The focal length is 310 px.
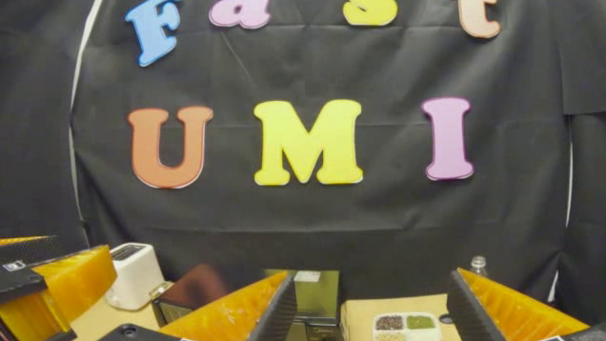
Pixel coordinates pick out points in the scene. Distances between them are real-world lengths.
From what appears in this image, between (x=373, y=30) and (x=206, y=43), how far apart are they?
1.929 ft

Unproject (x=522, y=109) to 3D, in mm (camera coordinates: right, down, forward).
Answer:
(744, -240, 830)

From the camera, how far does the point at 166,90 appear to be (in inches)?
37.69

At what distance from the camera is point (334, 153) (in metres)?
0.974

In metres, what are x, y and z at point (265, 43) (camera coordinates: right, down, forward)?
(-0.146, -0.482, 0.954)

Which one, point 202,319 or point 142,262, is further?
point 142,262

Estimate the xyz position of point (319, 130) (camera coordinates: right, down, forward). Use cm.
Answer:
(5.2, -14.7, 97.8)

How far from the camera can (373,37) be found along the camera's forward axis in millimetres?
925

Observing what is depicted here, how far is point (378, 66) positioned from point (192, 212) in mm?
834

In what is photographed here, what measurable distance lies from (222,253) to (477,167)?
92.4 cm

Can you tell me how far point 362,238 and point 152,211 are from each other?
71.1 centimetres

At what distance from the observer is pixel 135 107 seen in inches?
36.38

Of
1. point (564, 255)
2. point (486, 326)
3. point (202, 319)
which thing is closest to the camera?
point (486, 326)

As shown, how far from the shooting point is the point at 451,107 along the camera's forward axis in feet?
2.942

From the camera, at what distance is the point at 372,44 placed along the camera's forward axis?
928 mm

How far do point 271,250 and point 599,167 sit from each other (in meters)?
1.126

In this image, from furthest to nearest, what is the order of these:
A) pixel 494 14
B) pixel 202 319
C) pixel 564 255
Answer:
pixel 494 14
pixel 564 255
pixel 202 319

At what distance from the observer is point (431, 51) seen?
89.7cm

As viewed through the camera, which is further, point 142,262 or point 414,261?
point 414,261

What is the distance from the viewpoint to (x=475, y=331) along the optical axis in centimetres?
8.9

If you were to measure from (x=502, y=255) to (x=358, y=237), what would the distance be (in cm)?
51.1

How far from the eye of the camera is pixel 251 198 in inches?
39.48
